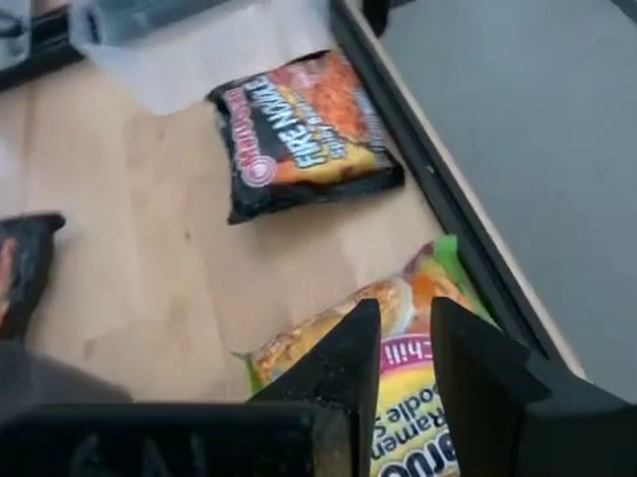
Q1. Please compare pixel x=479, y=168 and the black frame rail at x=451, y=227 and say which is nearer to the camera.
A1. The black frame rail at x=451, y=227.

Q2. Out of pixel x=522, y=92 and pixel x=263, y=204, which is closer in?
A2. Pixel x=263, y=204.

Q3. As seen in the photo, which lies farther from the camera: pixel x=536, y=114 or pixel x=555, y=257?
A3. Pixel x=536, y=114.

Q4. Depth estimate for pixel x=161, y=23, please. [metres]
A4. 0.454 metres.

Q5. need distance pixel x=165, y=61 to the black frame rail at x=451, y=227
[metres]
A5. 0.328 metres.

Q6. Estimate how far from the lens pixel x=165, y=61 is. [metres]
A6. 0.429 metres.

